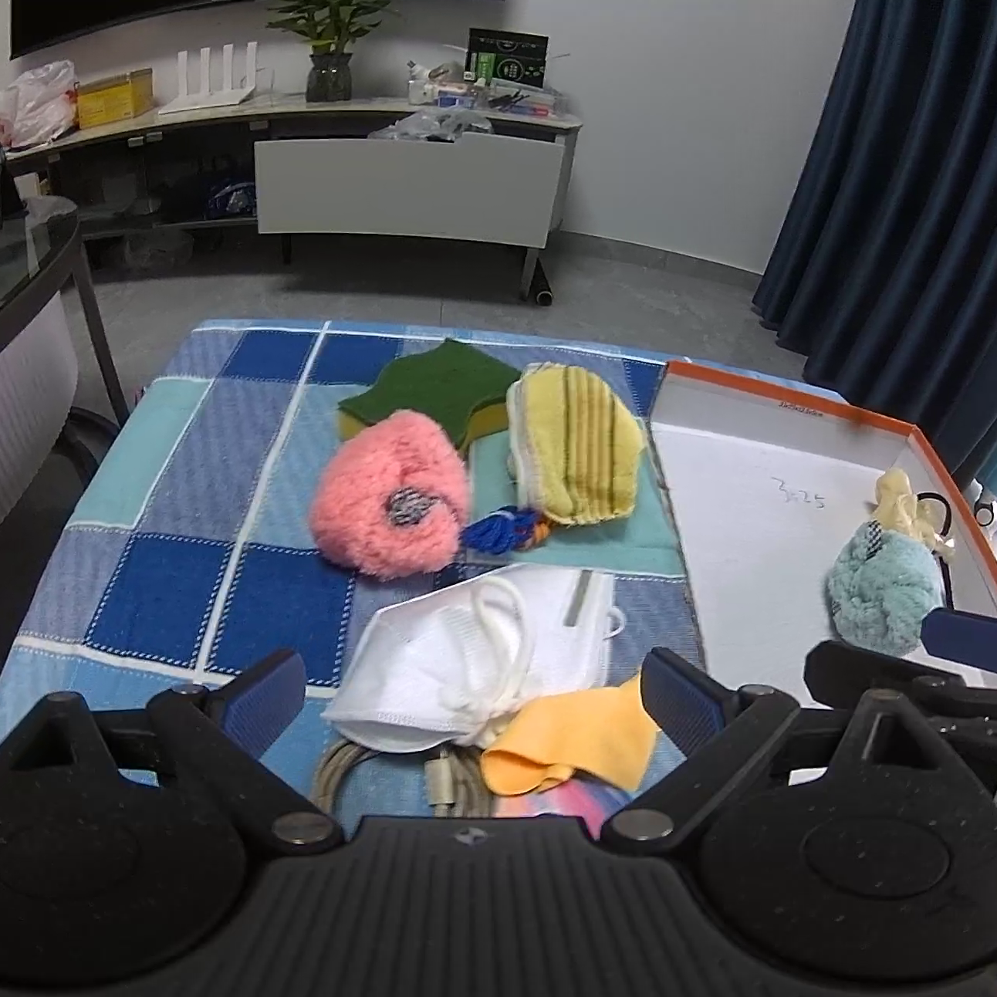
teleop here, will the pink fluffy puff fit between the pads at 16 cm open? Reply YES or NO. YES
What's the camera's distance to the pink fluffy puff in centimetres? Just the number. 25
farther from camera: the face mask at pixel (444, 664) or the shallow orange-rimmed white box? shallow orange-rimmed white box
